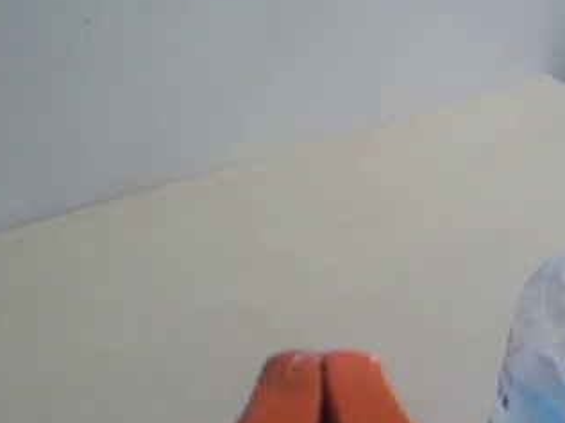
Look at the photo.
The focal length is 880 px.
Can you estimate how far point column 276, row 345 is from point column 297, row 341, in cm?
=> The distance is about 1.6 centimeters.
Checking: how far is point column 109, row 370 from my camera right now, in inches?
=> Roughly 23.2 inches from the viewpoint.
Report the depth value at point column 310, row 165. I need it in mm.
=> Depth: 846 millimeters.
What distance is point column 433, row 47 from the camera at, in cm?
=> I'd say 94.2 centimeters.
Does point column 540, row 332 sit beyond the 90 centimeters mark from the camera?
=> No
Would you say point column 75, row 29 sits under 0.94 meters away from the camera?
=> Yes
